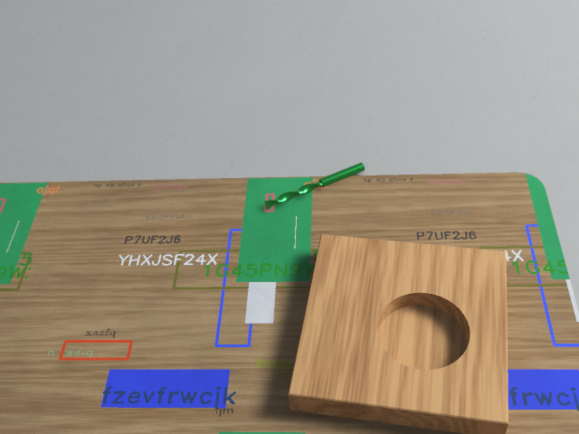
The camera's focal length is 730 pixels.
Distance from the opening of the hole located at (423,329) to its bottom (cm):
1.0
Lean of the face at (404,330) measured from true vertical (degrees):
90
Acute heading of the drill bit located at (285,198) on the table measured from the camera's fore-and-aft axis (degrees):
68
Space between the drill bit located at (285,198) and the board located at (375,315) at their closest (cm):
3.9
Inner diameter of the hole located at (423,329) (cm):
4.0
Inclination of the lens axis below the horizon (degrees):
47
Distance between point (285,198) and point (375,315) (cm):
9.6
